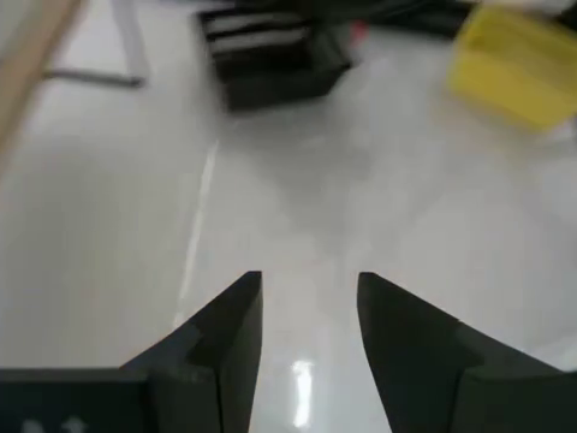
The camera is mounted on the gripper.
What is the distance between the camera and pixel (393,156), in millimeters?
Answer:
434 mm.
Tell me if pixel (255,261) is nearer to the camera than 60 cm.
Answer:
Yes.
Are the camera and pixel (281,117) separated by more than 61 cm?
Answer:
No.
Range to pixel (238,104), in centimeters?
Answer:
42.2 cm.
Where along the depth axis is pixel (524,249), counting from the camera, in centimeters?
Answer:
39.9 cm.
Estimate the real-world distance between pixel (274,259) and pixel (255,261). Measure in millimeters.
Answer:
18 mm.
